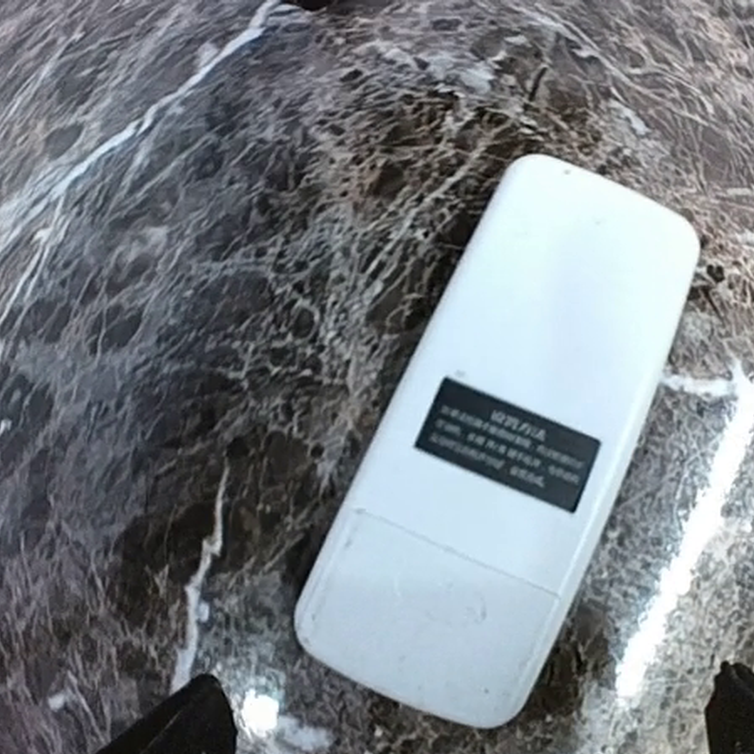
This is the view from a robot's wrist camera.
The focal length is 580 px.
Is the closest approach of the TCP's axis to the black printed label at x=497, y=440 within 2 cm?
No
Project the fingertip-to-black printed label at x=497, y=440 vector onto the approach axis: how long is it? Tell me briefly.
4.5 cm in the pointing direction.
